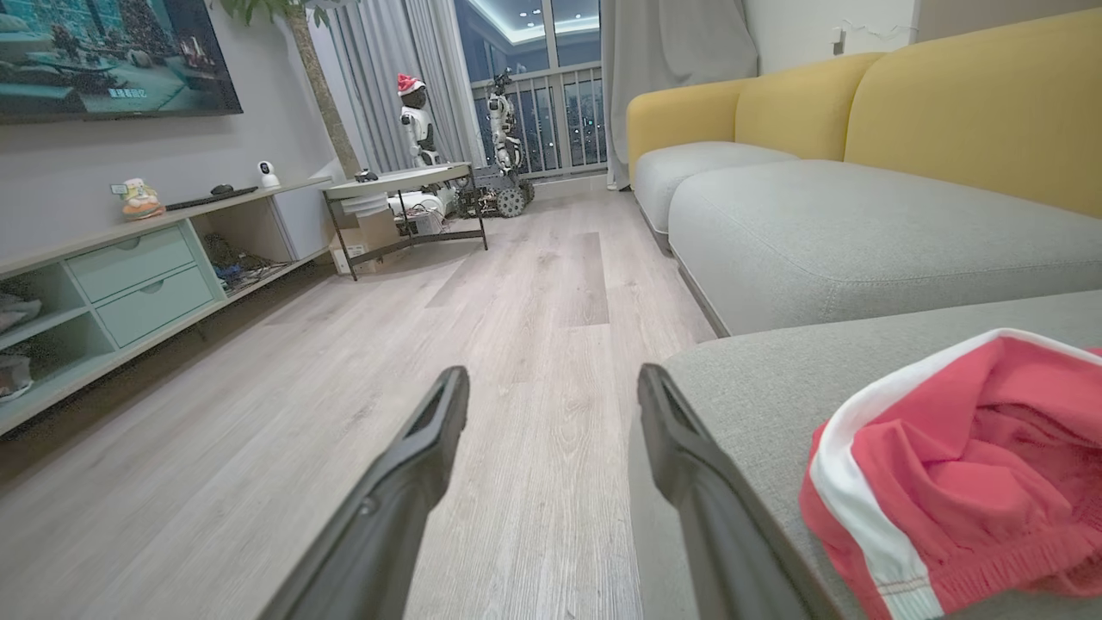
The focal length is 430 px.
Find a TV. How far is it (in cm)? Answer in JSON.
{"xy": [112, 52], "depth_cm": 150.1}
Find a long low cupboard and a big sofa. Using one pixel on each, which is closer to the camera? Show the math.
Long low cupboard: at (129, 285), depth ≈ 128.6 cm
Big sofa: at (860, 224), depth ≈ 71.2 cm
Comparison: 71.2 < 128.6
Closer: big sofa
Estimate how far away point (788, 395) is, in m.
0.35
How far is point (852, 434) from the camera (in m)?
0.22
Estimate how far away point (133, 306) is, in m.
1.30
